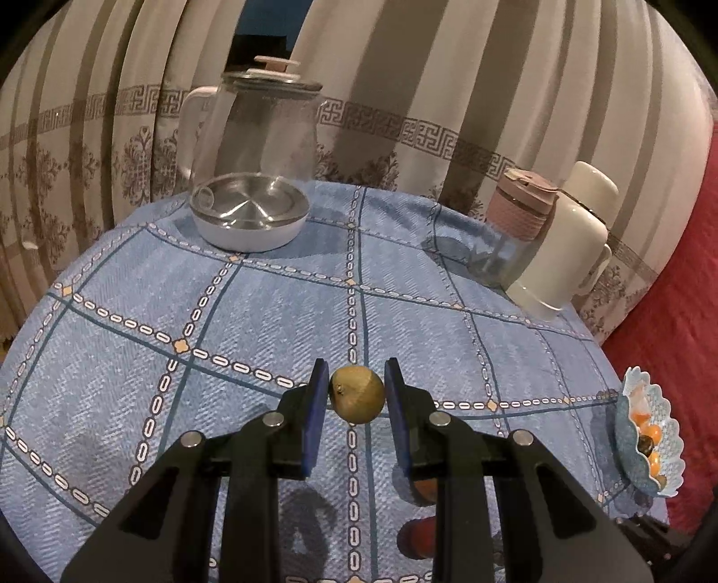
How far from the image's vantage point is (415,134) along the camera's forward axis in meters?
0.383

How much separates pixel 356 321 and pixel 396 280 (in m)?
0.095

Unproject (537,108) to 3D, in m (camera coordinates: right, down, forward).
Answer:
(0.337, -0.348, 0.339)

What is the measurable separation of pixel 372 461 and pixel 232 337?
5.17 inches

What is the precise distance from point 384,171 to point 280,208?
9.78 inches

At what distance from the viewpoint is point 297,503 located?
0.119m

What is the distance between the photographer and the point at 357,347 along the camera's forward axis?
21.9cm

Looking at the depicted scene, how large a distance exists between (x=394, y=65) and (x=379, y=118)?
0.351 ft

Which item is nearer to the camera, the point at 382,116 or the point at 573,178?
the point at 573,178

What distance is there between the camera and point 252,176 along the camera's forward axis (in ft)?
0.958

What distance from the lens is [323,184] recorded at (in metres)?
0.401

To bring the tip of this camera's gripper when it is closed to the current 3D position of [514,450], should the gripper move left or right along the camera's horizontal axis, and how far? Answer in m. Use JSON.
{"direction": "right", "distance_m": 0.046}

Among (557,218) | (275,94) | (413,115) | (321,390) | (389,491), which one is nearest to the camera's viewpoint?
(321,390)

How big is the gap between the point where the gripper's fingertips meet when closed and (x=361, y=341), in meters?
0.094

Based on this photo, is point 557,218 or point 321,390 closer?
point 321,390

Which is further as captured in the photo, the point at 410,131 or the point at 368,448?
the point at 410,131

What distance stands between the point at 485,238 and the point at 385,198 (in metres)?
0.165

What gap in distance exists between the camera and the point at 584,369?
286 mm

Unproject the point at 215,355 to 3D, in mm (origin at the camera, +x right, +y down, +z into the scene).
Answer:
(-99, 42, 173)

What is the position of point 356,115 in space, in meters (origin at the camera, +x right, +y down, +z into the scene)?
(0.000, -0.312, 0.405)

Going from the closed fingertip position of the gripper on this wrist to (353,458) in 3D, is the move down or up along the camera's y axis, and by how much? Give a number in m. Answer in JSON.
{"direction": "down", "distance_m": 0.067}

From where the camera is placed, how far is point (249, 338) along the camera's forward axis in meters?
0.194

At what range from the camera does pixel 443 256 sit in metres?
0.402

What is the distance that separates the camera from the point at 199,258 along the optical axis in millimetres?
245

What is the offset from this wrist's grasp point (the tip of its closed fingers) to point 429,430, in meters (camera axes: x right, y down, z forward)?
(0.023, 0.007, -0.054)

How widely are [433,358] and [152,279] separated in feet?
0.850

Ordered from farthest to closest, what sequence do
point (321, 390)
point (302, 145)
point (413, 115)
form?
point (413, 115)
point (302, 145)
point (321, 390)
